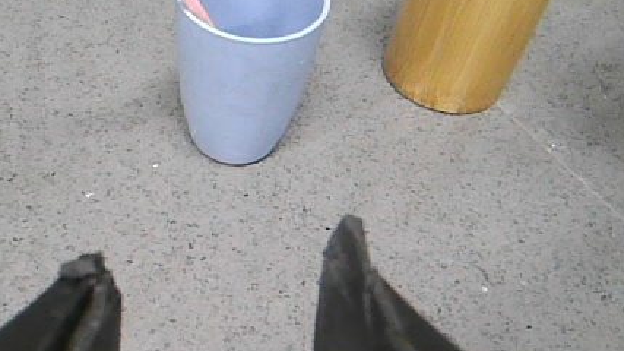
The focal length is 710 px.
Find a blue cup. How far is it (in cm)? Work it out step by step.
Pixel: (247, 68)
Opposite edges: (177, 46), (311, 67)
Size in the image = √((311 - 177)² + (67 - 46)²) = 136 px
Real size ≈ 7.0 cm
Depth = focal length × real size / size in the image = 710 × 7.0 / 136 = 36.5 cm
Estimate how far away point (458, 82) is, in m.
0.448
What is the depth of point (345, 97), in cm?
47.0
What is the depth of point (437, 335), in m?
0.093
